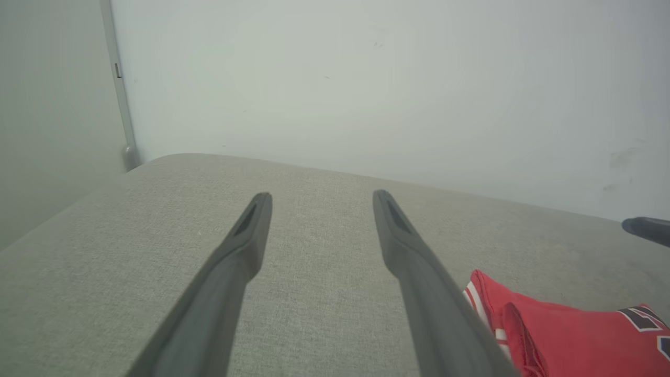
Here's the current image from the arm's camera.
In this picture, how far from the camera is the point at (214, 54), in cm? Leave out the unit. 63.2
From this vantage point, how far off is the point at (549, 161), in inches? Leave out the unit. 27.2
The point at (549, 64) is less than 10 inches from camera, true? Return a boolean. False
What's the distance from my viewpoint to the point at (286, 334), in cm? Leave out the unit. 21.0
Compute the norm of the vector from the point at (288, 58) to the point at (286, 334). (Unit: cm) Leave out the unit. 60.0
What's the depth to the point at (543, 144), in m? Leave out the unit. 0.673
